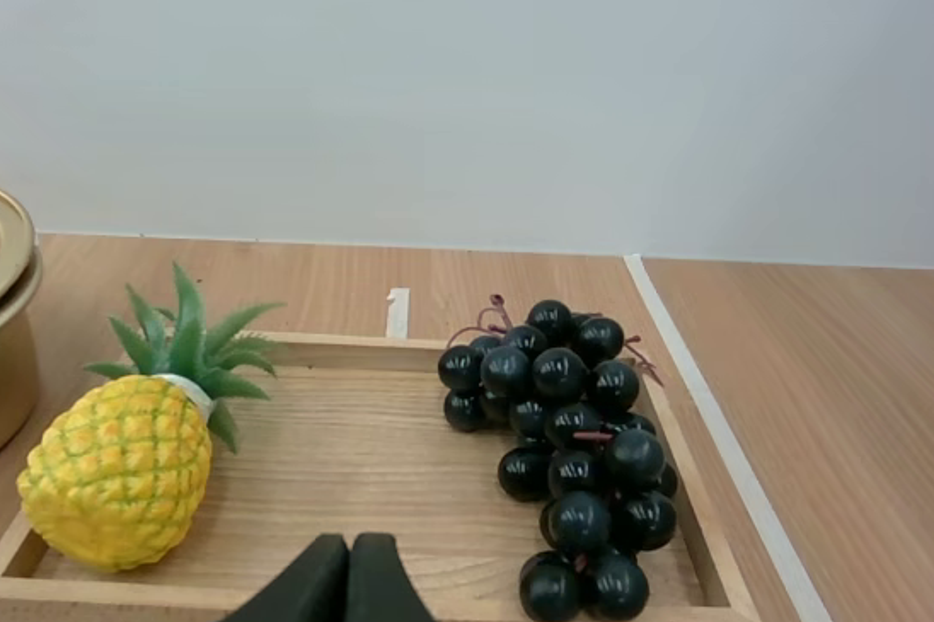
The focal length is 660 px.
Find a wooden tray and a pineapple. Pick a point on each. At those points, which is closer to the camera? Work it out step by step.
Wooden tray: at (350, 452), depth: about 29.3 cm
Pineapple: at (115, 476), depth: about 20.6 cm
Depths: 20.6 < 29.3
Answer: pineapple
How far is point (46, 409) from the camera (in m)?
0.319
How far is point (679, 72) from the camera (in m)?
0.400
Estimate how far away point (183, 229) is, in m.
0.464
